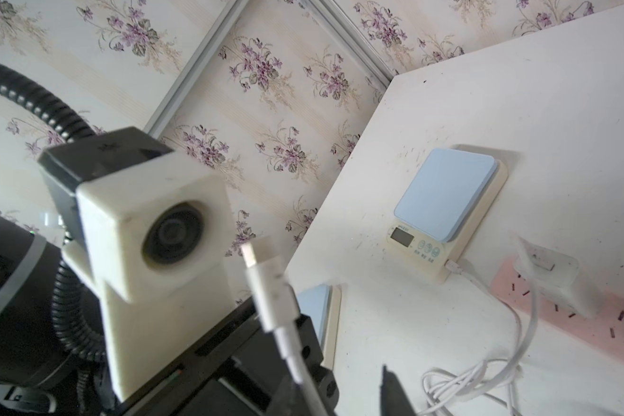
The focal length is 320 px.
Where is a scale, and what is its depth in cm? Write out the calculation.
Location: (454, 186)
Edge pixels: (407, 265), (475, 153)
Size in the image = sqrt((475 - 407)^2 + (265 - 153)^2) = 131 px
Actual size ≈ 17.2 cm
Depth = focal length * actual size / size in the image = 320 * 17.2 / 131 = 42.0 cm
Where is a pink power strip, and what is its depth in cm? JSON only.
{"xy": [615, 334], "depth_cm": 24.3}
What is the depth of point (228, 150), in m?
0.739
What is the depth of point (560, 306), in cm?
27.8
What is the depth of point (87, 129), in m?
0.107
